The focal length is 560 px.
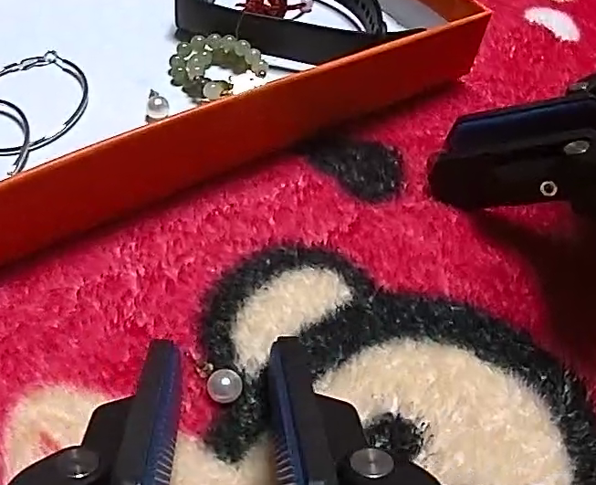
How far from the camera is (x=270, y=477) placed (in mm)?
115

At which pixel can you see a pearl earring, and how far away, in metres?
(224, 383), 0.123 metres

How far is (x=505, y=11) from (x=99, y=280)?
0.758ft

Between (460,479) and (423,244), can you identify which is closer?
(460,479)

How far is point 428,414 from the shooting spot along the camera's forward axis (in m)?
0.126

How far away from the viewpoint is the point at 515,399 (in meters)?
0.130

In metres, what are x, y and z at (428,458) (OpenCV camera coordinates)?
(0.031, 0.049, 0.119)

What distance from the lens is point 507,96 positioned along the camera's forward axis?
210mm

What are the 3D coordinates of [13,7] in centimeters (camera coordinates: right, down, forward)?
(-12.6, -10.5, 21.2)

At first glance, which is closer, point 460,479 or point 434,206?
point 460,479

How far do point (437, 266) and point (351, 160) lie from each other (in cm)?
4.5

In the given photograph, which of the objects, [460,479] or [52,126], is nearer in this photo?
[460,479]

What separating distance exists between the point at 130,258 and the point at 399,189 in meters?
0.082

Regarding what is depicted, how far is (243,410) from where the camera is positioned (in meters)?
0.123

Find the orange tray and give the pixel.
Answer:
[80, 188]

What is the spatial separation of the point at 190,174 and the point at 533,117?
0.106 meters

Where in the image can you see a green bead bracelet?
[209,57]

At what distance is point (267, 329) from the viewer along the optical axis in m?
0.136

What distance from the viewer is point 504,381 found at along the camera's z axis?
13.3 centimetres

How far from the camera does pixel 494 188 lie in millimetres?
154
